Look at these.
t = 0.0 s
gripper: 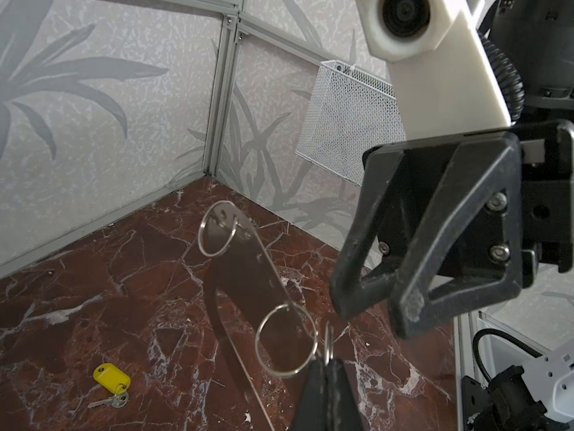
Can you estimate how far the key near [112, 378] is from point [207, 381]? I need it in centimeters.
11.6
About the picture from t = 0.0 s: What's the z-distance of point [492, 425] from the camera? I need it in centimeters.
41.4
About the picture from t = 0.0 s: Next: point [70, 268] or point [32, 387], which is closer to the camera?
point [32, 387]
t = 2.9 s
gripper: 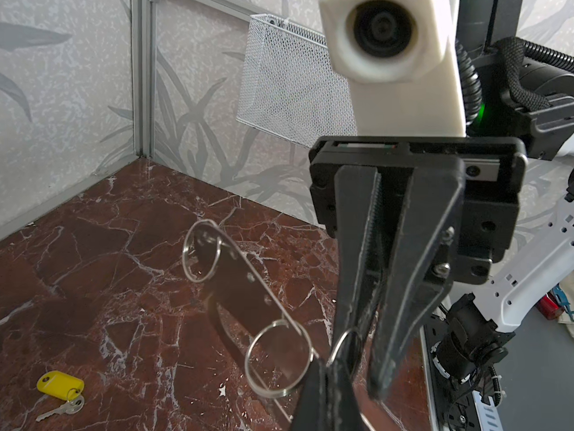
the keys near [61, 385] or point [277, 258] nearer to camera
keys near [61, 385]
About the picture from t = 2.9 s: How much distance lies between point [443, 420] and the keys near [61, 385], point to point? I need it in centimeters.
51.6
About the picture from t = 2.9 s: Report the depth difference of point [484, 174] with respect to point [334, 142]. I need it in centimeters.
-3.8
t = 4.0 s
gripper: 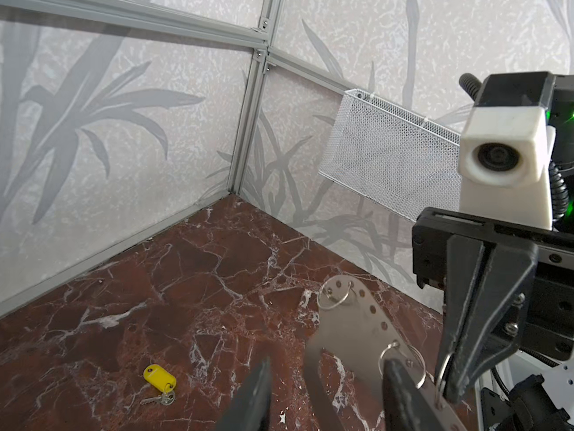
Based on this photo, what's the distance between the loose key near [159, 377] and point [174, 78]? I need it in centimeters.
47.2
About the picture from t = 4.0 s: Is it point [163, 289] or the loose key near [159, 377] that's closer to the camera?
loose key near [159, 377]
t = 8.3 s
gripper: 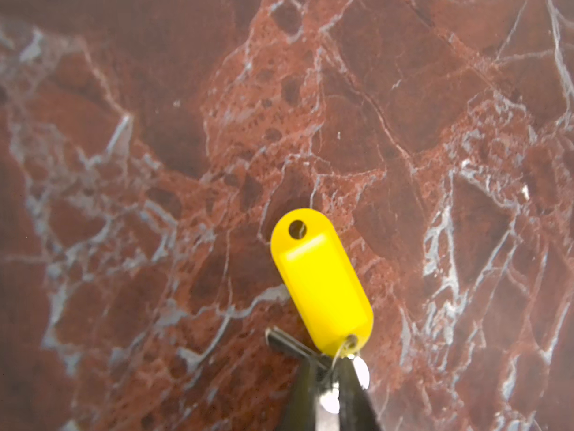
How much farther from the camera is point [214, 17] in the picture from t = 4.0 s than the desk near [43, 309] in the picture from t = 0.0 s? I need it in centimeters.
12.3
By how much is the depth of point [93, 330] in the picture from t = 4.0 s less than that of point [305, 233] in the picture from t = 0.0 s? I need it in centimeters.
27.3
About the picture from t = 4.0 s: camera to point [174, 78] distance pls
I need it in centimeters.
58.5
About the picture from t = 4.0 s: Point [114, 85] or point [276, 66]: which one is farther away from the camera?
point [276, 66]
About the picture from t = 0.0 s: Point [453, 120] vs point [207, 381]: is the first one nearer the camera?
yes
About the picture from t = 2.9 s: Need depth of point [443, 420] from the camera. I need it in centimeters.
43.9
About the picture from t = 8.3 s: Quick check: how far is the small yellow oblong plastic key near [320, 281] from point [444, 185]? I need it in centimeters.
7.0
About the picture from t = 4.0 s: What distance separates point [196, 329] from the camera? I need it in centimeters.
52.2
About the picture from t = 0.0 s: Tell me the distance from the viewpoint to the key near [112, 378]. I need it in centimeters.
42.0
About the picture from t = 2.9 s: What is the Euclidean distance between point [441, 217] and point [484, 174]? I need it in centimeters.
3.7
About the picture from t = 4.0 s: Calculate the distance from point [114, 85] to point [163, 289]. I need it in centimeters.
32.3
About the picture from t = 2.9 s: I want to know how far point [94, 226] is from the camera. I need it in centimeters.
57.9
